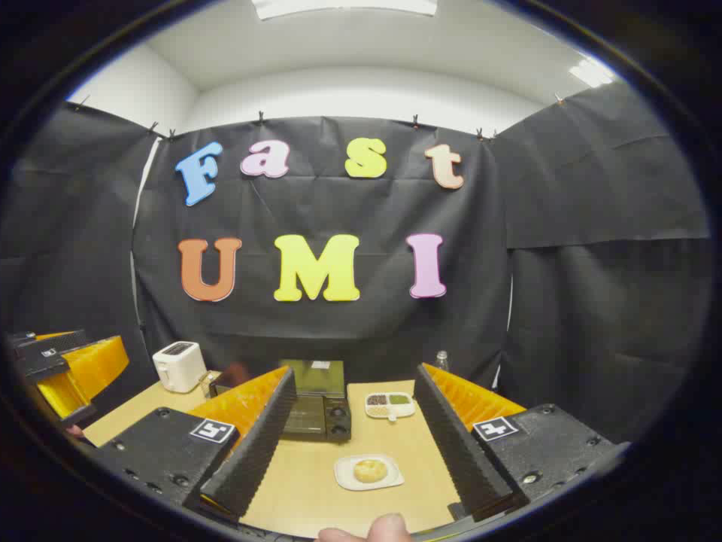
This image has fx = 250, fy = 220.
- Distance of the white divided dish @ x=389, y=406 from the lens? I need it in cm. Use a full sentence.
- The camera depth at the white divided dish @ x=389, y=406 is 64.4 centimeters.
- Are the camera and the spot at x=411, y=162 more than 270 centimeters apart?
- No.
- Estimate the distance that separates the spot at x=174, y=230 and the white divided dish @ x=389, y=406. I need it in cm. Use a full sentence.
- The spot at x=174, y=230 and the white divided dish @ x=389, y=406 sit about 113.4 centimeters from each other.
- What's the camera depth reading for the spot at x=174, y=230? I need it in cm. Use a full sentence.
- The picture puts the spot at x=174, y=230 at a depth of 79.3 centimeters.
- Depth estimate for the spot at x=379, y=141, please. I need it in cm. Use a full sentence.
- Measured from the camera, the spot at x=379, y=141 is 106.1 centimeters away.
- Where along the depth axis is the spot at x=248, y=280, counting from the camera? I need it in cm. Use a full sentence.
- From the lens, the spot at x=248, y=280 is about 90.7 centimeters away.
